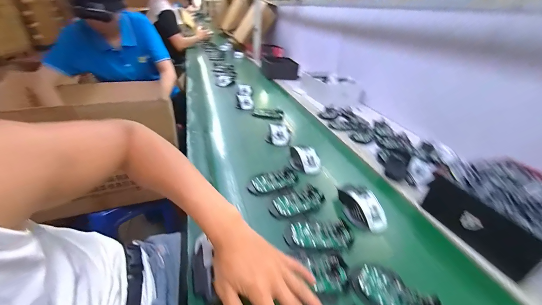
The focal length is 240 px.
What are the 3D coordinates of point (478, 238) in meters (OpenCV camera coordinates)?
(0.414, 0.172, 0.484)

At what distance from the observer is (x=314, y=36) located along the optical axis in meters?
1.561

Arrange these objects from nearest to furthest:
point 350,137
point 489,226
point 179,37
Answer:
1. point 489,226
2. point 350,137
3. point 179,37

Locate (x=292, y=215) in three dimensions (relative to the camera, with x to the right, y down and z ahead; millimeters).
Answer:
(39, 116, 452)

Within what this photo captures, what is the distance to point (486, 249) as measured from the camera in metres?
0.470

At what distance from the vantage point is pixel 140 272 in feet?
1.396

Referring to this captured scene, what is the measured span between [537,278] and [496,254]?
6.1cm

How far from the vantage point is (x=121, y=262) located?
0.397 meters

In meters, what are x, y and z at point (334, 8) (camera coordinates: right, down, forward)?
(0.344, -0.781, 1.315)

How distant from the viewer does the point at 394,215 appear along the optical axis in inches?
32.93

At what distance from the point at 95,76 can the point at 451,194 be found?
53.09 inches

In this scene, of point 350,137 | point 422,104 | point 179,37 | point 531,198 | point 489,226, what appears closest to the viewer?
point 531,198

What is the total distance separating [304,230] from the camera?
1.383ft

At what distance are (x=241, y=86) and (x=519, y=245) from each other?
947 millimetres

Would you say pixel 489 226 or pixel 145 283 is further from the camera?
pixel 489 226

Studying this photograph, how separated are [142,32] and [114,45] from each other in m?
0.125

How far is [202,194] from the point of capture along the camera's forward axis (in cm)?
33.2

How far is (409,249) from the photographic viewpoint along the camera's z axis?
771 millimetres

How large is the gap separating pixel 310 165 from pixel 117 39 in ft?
3.186

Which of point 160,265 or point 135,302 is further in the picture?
point 160,265

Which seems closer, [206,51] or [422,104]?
[422,104]

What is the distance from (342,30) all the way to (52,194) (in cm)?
134.2

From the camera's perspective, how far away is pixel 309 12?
61.87 inches
